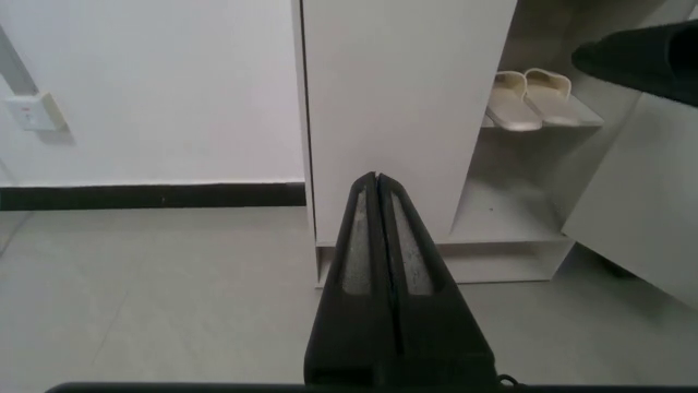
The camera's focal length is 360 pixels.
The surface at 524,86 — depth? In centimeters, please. 62
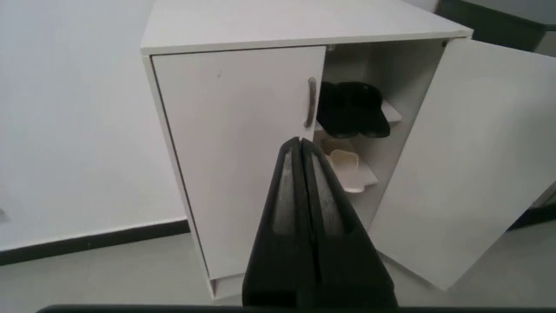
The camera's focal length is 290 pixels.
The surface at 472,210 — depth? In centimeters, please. 60
